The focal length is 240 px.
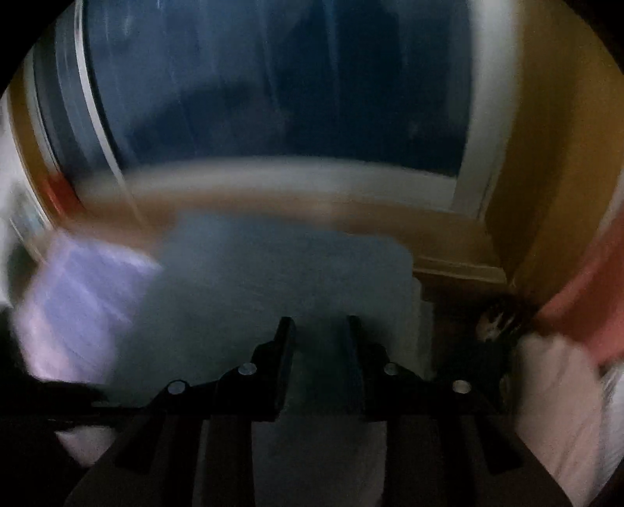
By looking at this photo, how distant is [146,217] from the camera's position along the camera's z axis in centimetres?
39.3

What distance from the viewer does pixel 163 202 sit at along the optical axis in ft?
1.34

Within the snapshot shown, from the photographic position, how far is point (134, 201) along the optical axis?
1.450 ft

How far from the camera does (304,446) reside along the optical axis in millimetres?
106
